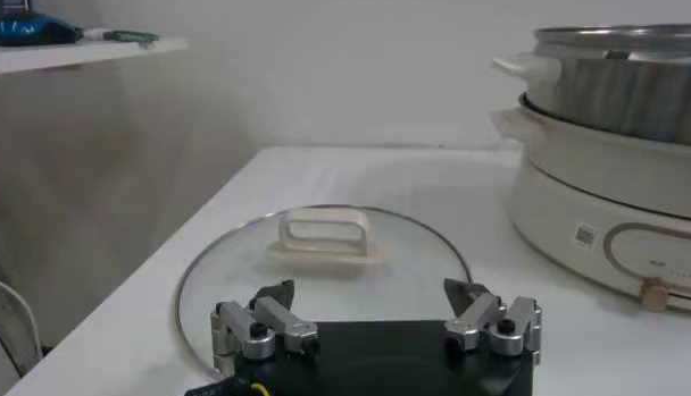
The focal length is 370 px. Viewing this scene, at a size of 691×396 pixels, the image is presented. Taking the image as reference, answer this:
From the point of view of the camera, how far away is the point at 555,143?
341 mm

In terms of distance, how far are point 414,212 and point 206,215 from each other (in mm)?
279

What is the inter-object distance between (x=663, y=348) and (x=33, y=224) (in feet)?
4.073

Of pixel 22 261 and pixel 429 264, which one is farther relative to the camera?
pixel 22 261

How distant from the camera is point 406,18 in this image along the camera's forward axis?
642 mm

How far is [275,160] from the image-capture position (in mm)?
687

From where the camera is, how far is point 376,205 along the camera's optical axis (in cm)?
51.7

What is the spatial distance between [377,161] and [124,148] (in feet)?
1.874

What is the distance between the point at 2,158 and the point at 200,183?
0.484m

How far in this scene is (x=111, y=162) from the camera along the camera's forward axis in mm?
846

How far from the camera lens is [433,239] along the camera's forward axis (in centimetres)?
42.3

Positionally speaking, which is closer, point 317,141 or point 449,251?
point 449,251

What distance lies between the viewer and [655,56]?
255 mm

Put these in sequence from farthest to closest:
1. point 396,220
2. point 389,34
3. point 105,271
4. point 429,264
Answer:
point 105,271, point 389,34, point 396,220, point 429,264

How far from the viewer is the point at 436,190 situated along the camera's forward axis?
0.556m

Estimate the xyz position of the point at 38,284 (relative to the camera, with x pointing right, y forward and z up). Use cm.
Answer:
(-86.1, 104.8, -24.1)

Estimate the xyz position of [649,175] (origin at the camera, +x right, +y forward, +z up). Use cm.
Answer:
(23.4, 28.1, 1.8)
